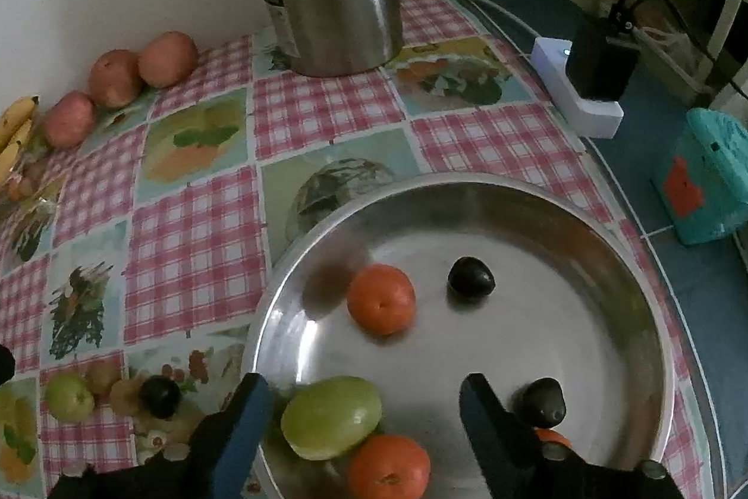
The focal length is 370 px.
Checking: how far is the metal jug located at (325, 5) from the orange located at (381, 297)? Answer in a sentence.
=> As the crow flies, the metal jug located at (325, 5) to the orange located at (381, 297) is 0.241 m.
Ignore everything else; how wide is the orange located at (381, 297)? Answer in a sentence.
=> To fit around the orange located at (381, 297), the fingers should spread 0.035 m.
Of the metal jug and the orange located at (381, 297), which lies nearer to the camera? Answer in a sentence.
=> In the depth comparison of the metal jug and the orange located at (381, 297), the closer one is the orange.
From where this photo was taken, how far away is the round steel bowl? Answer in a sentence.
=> The distance between the lens and the round steel bowl is 0.191 m.
